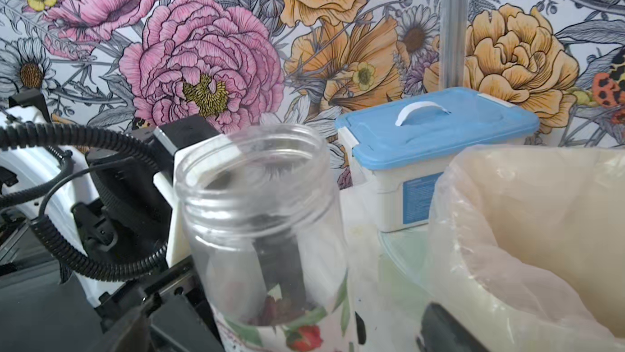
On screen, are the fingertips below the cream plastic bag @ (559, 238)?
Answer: Yes.
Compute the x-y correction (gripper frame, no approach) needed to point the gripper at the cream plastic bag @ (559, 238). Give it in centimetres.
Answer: 30 centimetres right and 14 centimetres down.
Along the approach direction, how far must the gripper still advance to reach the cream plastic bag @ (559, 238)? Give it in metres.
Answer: About 0.19 metres.
